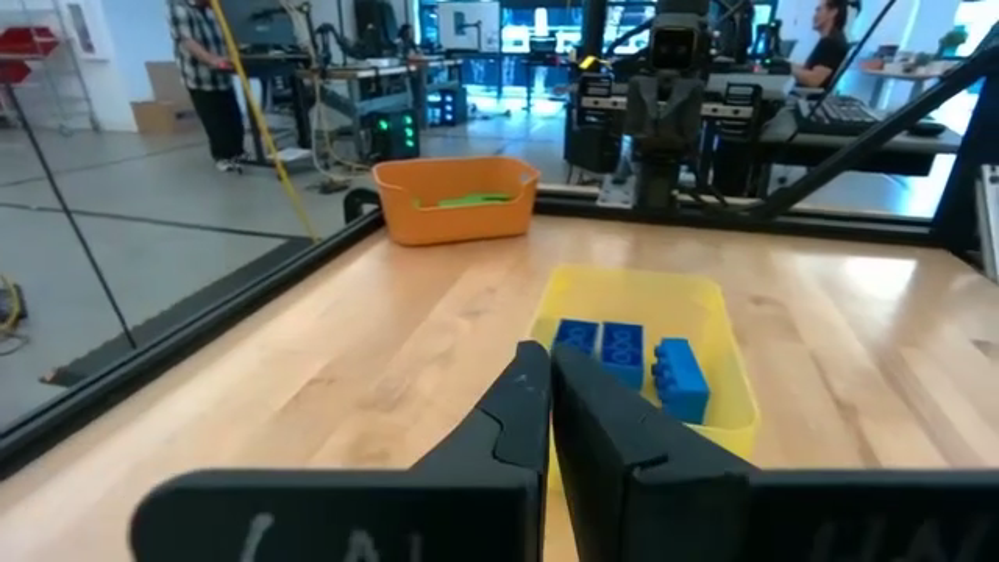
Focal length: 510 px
### Any idea how wide the orange bin at (x=422, y=181) is?
The orange bin at (x=422, y=181): about 18.9 centimetres.

### Report the depth value at the blue block at (x=681, y=384).
It's roughly 32.0 centimetres from the lens.

### Which one is closer up, the orange bin at (x=422, y=181) or the yellow bin at (x=664, y=302)?
The yellow bin is nearer the lens.

